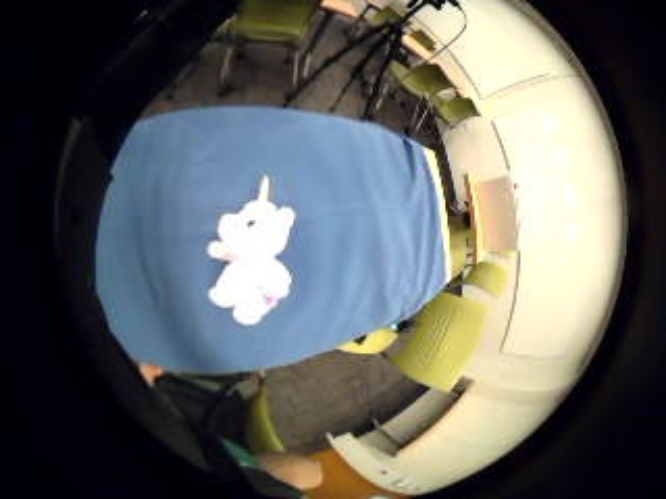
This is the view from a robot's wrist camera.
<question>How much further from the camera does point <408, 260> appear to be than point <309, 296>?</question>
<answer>~10.6 cm</answer>
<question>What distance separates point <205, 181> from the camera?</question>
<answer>~17.5 cm</answer>
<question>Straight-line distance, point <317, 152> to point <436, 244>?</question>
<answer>~37.8 cm</answer>
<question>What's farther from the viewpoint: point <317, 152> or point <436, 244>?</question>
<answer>point <436, 244></answer>
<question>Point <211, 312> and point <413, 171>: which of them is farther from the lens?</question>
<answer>point <413, 171></answer>
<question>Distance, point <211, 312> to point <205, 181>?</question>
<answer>~19.2 cm</answer>
